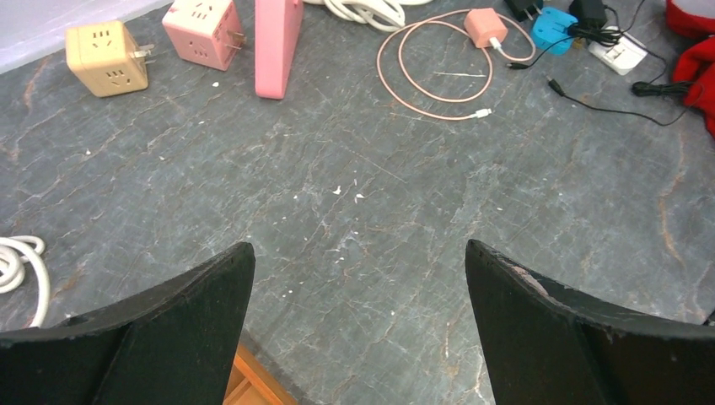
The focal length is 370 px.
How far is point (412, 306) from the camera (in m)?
0.366
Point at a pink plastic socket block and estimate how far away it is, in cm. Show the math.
Pixel: (201, 24)
Opposite edges: (168, 35), (242, 35)
Apparent size = 242 - 168 = 74 px
Actual size ≈ 8.3 cm
Distance = focal length · actual size / apparent size = 370 · 8.3 / 74 = 41.5 cm
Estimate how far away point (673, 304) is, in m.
0.388
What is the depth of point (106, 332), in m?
0.063
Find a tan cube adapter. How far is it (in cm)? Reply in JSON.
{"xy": [105, 54], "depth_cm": 37.7}
